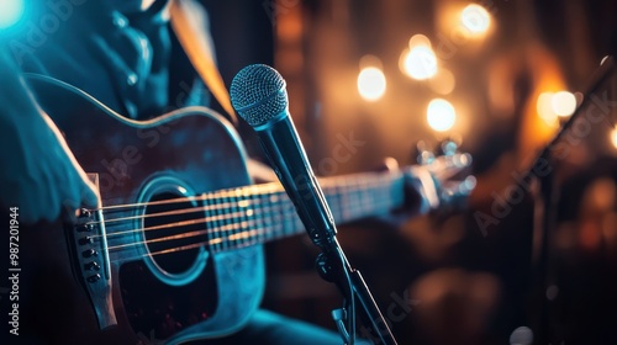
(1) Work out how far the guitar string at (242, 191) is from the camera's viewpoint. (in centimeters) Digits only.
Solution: 91.9
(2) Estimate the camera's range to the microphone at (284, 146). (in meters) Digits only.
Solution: 0.723
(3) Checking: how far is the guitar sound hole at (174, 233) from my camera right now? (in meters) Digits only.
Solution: 0.838
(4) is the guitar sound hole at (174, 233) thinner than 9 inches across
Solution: yes
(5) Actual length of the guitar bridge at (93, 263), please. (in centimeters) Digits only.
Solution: 14.9
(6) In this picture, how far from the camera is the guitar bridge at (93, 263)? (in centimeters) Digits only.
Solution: 73.8
